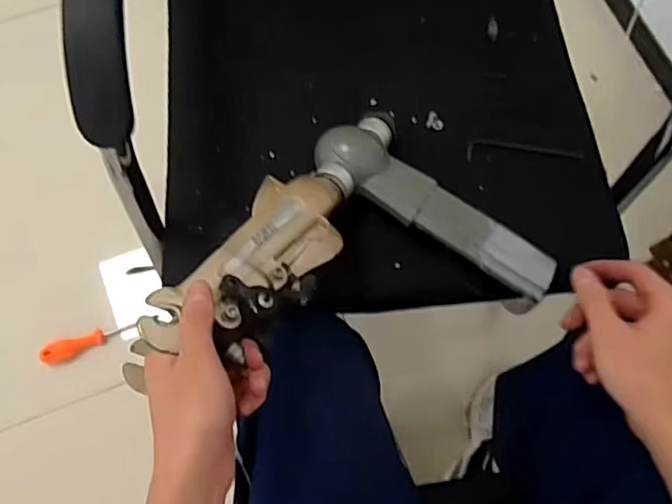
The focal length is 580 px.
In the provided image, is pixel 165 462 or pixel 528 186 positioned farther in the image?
pixel 528 186

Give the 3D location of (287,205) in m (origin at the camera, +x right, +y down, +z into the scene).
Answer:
(-0.040, -0.038, 0.470)

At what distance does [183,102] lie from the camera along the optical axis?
654mm

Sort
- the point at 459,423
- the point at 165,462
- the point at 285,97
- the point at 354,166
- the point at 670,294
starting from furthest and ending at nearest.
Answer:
1. the point at 459,423
2. the point at 285,97
3. the point at 354,166
4. the point at 670,294
5. the point at 165,462

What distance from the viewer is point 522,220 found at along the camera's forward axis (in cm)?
60.8

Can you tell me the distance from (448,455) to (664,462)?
63.9 centimetres

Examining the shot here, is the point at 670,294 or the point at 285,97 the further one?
the point at 285,97

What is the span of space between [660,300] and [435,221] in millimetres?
210

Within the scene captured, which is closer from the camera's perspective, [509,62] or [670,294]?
[670,294]

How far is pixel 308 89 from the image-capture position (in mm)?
651

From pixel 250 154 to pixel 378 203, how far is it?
0.503 ft

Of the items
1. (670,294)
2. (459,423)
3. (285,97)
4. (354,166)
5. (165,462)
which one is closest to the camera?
(165,462)

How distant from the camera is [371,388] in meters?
0.505

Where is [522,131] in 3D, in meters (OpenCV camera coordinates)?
(0.201, -0.130, 0.635)

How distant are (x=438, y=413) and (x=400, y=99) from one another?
1.932 feet

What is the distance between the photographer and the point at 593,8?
1222 mm

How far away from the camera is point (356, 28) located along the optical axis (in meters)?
0.685

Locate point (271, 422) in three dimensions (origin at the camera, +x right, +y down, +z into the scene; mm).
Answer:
(-55, 144, 486)

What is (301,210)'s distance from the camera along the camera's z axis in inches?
18.48

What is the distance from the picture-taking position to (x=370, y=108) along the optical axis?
0.651 metres

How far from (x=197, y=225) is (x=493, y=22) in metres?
0.417

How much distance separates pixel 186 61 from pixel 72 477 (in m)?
0.731

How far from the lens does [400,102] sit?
25.62 inches
